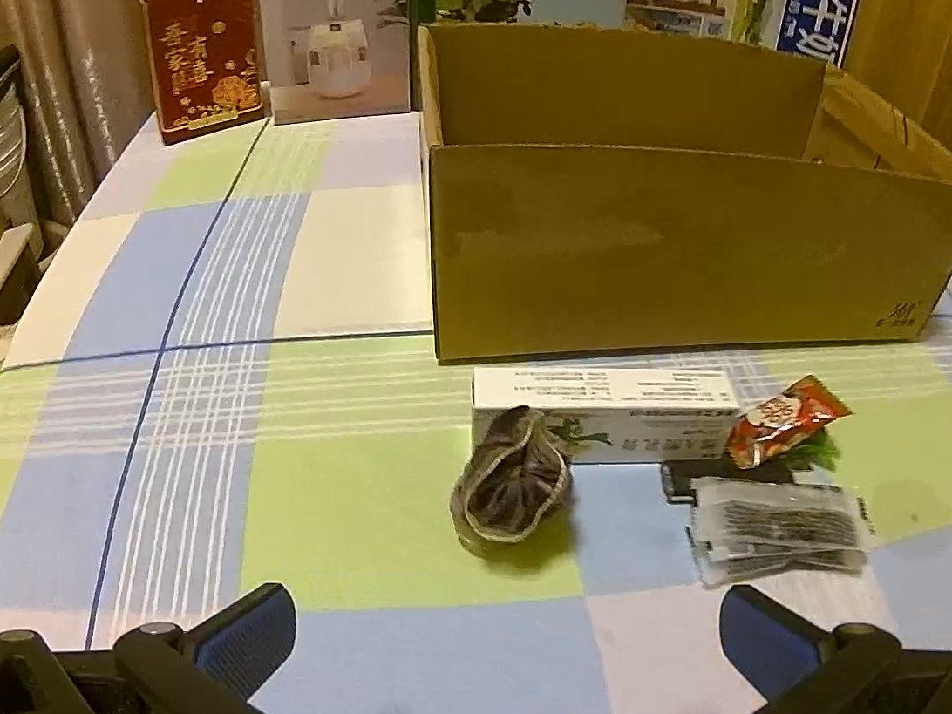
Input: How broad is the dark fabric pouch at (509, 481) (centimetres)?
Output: 4.0 cm
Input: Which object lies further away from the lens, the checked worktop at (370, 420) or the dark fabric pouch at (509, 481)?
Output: the checked worktop
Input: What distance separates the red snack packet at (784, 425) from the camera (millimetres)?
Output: 310 mm
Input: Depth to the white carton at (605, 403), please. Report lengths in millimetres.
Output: 294 mm
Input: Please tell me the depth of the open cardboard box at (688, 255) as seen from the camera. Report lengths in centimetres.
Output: 31.8 cm
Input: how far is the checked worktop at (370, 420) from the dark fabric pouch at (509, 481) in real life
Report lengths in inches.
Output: 4.1 in
